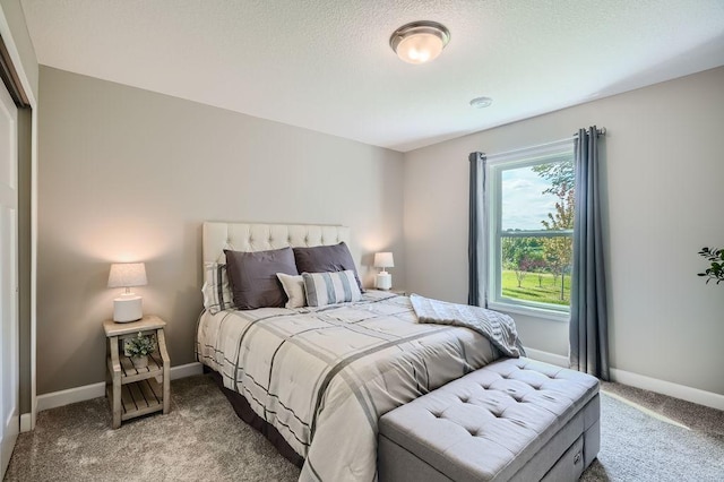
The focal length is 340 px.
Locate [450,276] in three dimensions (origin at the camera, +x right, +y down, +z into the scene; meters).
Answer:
(1.07, 0.43, 4.12)

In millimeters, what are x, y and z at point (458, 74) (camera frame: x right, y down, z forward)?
(709, -1223, 2514)

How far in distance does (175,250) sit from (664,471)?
3516mm

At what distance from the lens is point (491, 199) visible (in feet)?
12.7

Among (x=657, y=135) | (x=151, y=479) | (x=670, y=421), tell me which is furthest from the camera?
(x=657, y=135)

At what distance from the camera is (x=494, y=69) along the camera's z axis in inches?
96.4

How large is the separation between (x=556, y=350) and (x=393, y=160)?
2897mm

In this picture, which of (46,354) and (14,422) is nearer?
(14,422)

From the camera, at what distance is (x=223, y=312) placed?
265 cm

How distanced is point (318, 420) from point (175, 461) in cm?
97

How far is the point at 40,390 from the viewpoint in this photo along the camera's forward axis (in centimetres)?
237

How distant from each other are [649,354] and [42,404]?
14.8 ft

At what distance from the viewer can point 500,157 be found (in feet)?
12.1

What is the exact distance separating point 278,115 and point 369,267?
2.08 m

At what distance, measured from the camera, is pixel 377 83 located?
2656 mm

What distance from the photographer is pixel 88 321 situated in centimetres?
254

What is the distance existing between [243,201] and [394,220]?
6.78 ft

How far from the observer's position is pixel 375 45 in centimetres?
215

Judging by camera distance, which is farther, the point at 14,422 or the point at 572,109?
the point at 572,109

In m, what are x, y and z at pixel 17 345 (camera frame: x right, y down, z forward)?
(-2.01, 0.61, 2.00)

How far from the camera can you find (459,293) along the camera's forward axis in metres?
4.02

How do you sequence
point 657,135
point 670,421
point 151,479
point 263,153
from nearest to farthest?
1. point 151,479
2. point 670,421
3. point 657,135
4. point 263,153

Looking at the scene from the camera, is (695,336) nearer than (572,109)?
Yes
